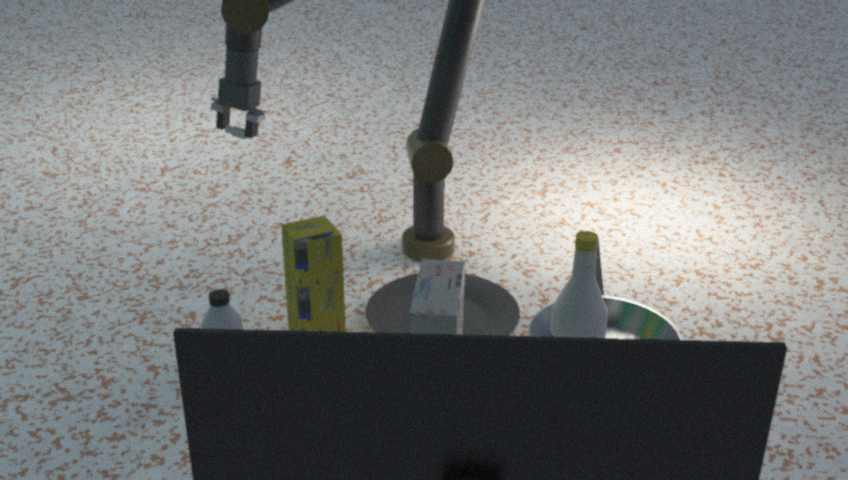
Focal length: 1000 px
depth to the box at column 314, row 275	1.5m
closer one (pixel column 676, row 382, pixel column 485, row 320)	pixel column 676, row 382
lens-to-pixel column 476, row 283 distance	1.8m
pixel column 692, row 411 z-depth	0.9m
pixel column 310, row 322 depth from viewpoint	1.6m
sensor-to-pixel column 742, row 436 distance	0.9m
